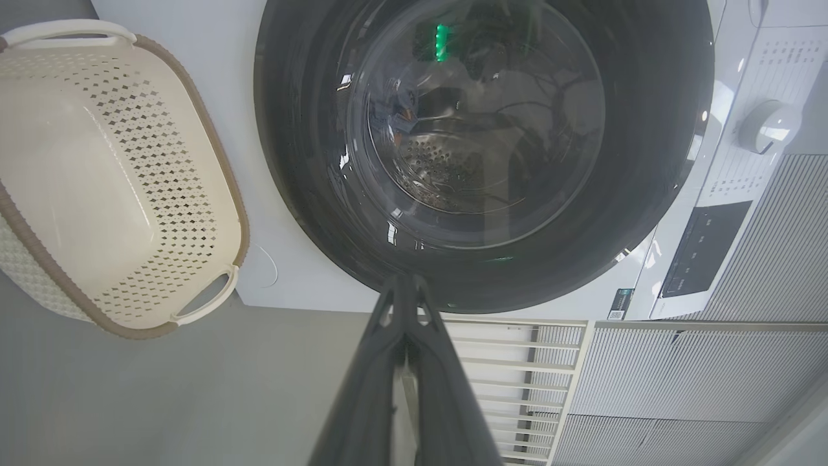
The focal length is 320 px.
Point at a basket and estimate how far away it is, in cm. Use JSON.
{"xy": [125, 233], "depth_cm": 40.9}
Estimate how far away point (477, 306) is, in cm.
42.3
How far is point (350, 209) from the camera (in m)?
0.400
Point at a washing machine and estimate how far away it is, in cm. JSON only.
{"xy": [479, 144], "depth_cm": 38.2}
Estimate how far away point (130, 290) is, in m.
0.371
